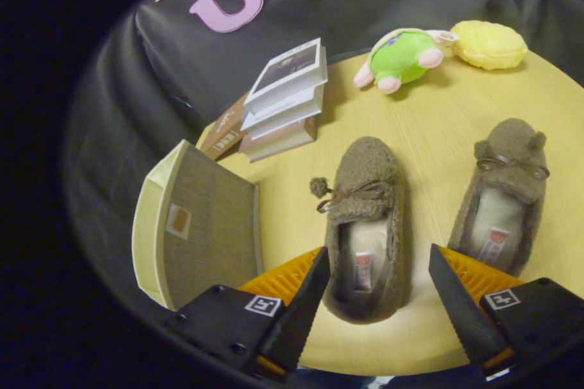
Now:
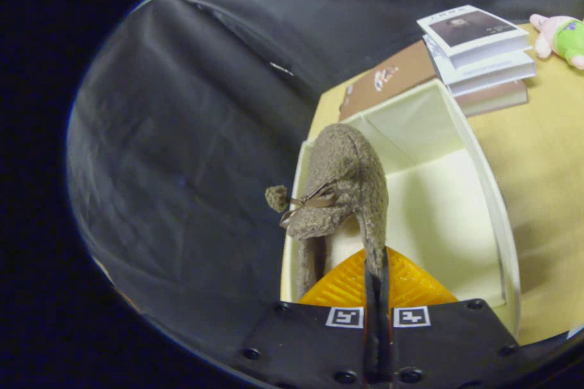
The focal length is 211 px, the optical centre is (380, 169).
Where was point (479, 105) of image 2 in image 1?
[266, 148]
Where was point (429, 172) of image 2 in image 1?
hidden
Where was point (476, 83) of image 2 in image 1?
[268, 127]
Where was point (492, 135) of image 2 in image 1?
[274, 176]
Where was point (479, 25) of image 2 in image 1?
[295, 63]
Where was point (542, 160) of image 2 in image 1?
[300, 199]
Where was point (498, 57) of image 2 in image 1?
[287, 98]
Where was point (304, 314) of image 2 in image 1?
on the gripper
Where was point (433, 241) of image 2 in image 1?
hidden
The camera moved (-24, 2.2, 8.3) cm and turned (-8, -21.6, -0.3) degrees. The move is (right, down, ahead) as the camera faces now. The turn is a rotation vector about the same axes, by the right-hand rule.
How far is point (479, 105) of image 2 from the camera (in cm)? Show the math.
In image 1: (266, 148)
Lens distortion: too large to triangulate
Depth ≈ 32.0 cm
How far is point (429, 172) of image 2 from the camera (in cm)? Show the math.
In image 1: hidden, so can't triangulate
Depth ≈ 31.6 cm
